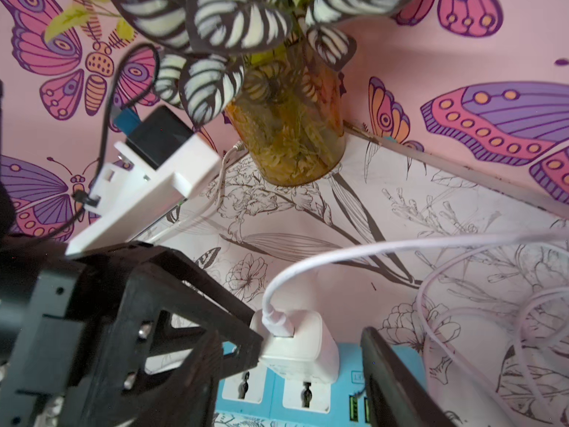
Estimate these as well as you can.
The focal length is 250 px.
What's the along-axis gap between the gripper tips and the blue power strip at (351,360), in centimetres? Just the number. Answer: 4.9
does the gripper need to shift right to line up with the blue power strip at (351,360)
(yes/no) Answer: Yes.
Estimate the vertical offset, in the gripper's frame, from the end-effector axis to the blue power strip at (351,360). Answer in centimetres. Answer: 8.5 down
